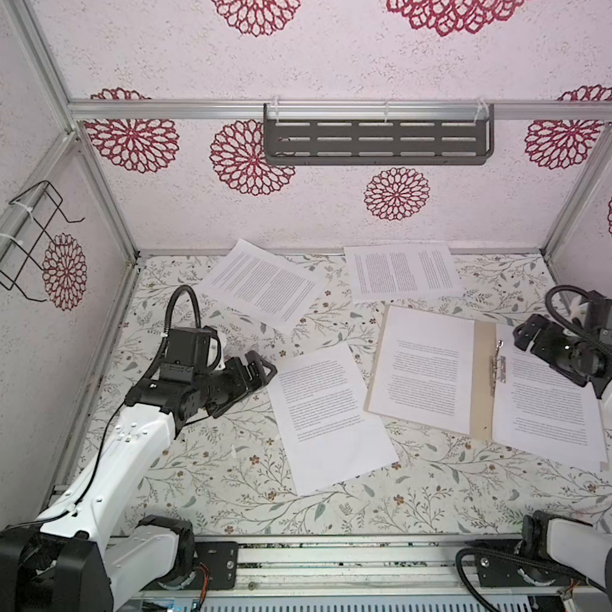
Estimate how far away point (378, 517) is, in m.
0.806
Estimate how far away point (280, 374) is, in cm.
99.5
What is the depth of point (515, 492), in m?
0.835
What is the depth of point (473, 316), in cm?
110.2
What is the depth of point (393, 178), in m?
1.116
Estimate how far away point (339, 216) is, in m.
1.206
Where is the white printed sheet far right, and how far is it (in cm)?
(376, 272), 119.1 cm
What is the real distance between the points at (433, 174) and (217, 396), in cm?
75.4
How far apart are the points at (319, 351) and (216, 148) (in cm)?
53.3
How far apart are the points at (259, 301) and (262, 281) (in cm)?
7.0
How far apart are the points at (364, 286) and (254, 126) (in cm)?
47.6
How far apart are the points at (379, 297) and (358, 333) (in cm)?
13.2
